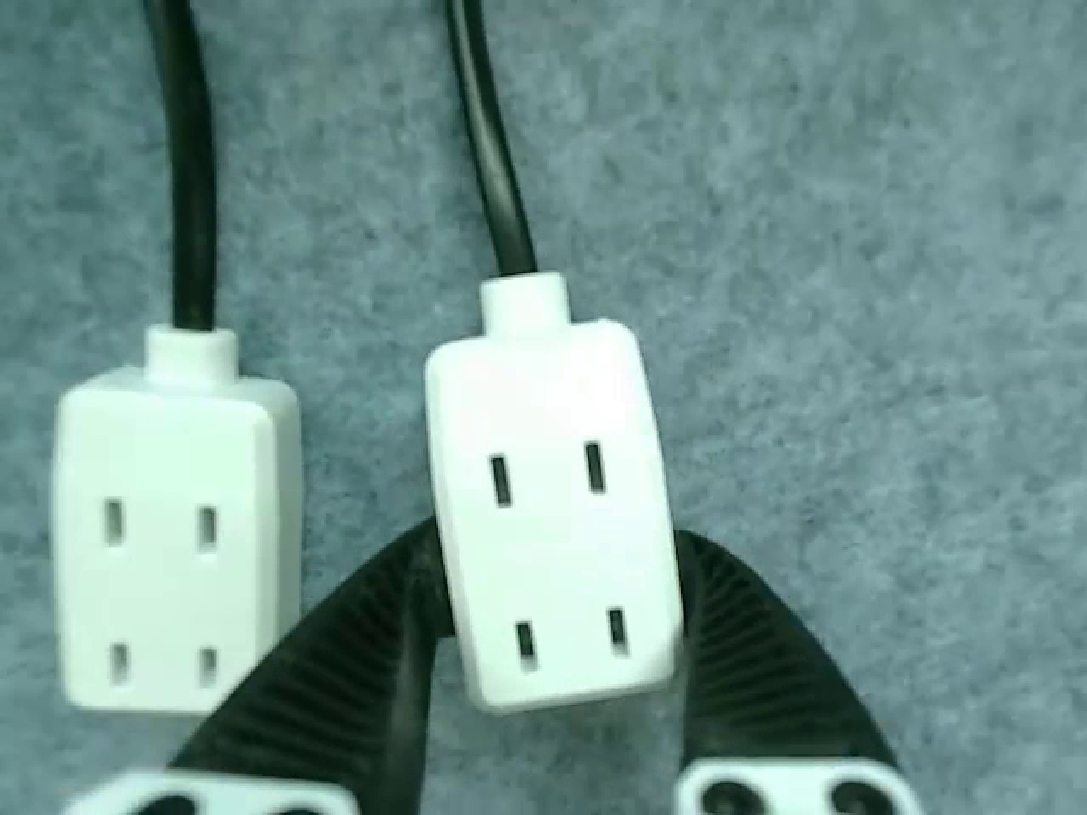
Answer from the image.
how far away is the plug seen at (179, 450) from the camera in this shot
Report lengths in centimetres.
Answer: 10.9 cm.
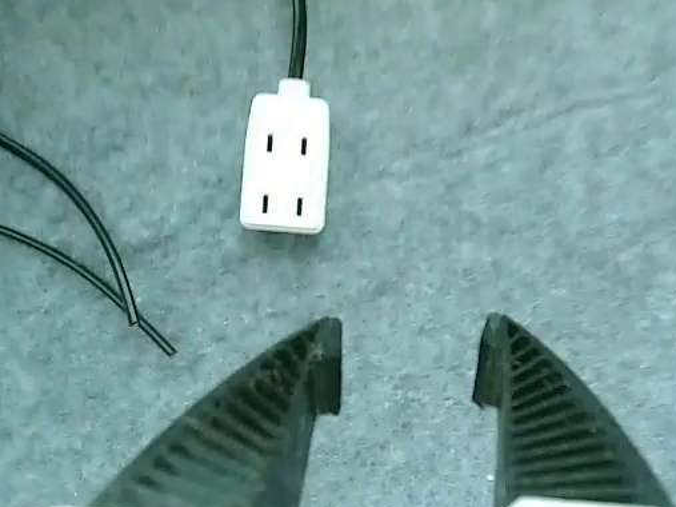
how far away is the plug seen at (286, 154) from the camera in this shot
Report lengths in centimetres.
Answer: 21.6 cm.
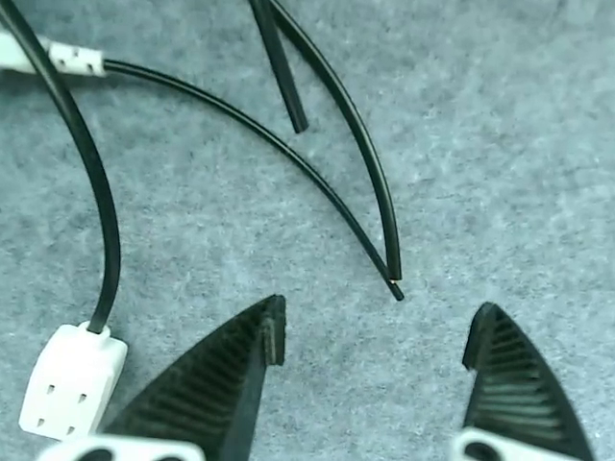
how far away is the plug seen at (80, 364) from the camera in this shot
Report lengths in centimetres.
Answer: 16.5 cm.
